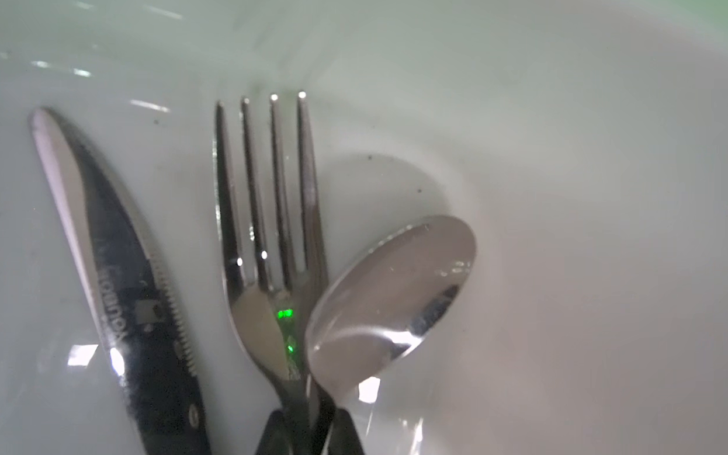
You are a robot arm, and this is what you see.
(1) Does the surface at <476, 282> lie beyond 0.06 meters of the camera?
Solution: yes
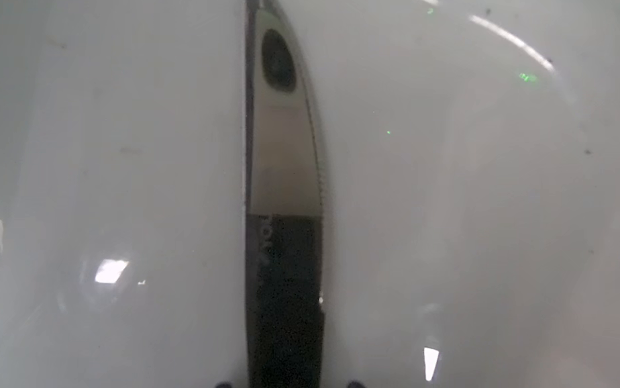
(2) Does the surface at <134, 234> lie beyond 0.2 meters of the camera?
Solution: no
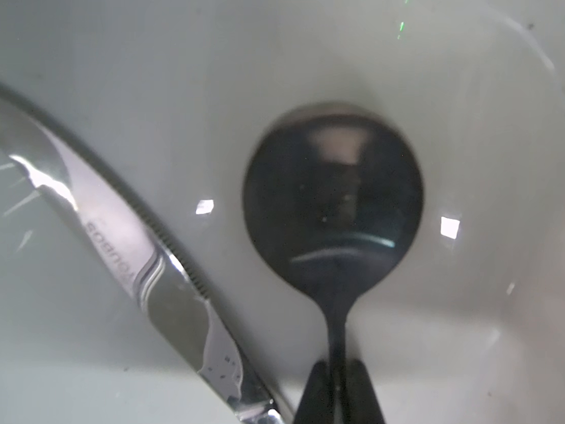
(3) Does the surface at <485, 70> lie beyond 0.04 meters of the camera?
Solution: yes
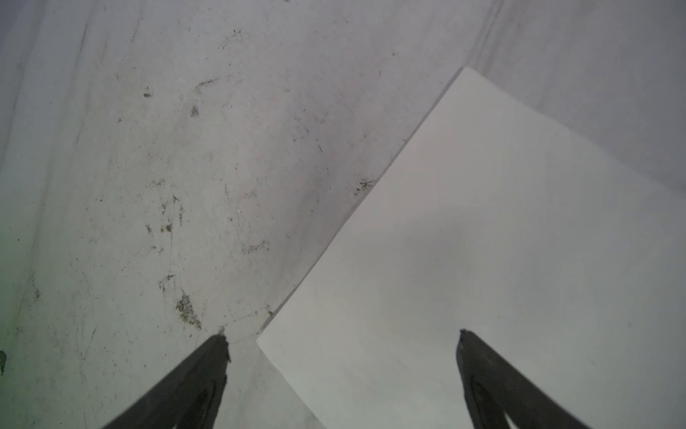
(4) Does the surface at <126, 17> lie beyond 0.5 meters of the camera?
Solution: no
